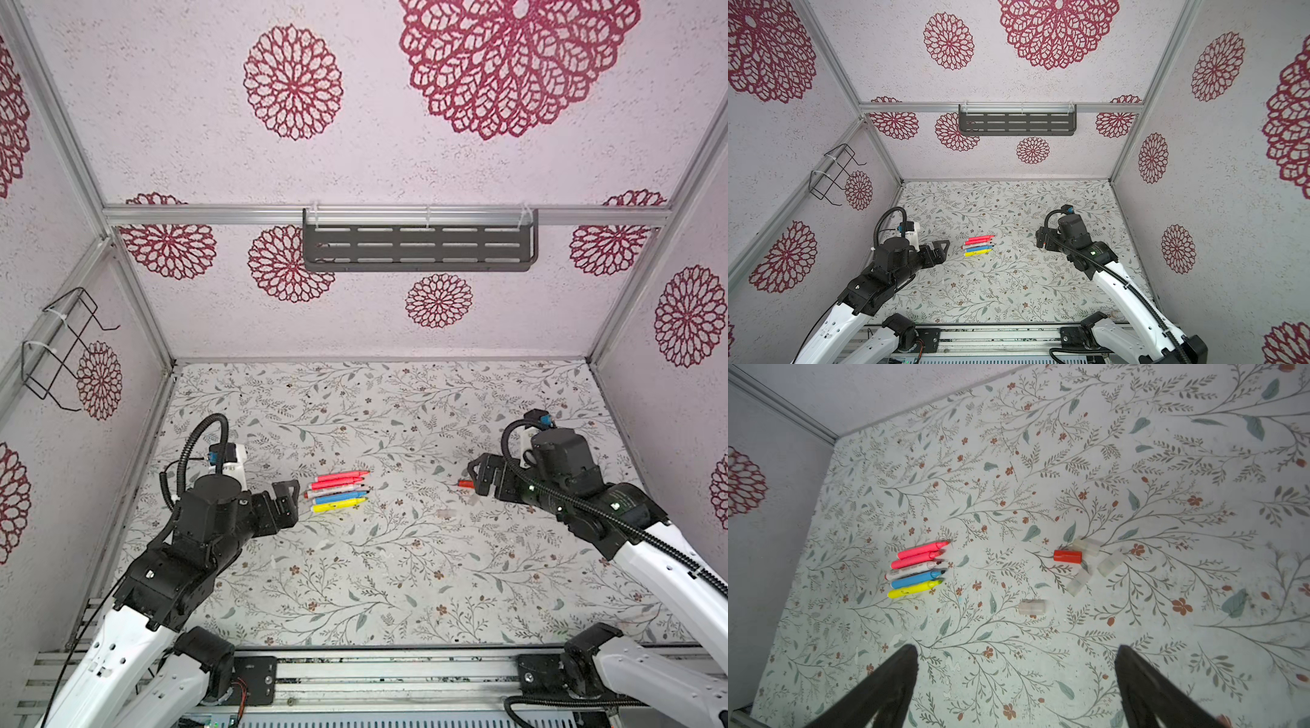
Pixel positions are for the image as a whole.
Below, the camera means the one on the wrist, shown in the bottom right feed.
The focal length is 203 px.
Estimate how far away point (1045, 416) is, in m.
0.379
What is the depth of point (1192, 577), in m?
0.241
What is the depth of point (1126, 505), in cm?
28.8
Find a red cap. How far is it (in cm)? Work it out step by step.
Position in the image: (1067, 557)
Edge pixels: (1053, 554), (1081, 558)
Size in pixels = sqrt((1081 - 1053)^2 + (558 - 554)^2) = 28 px
Actual size ≈ 3.9 cm
Distance from the camera = focal length * actual size / size in pixels = 203 * 3.9 / 28 = 28.3 cm
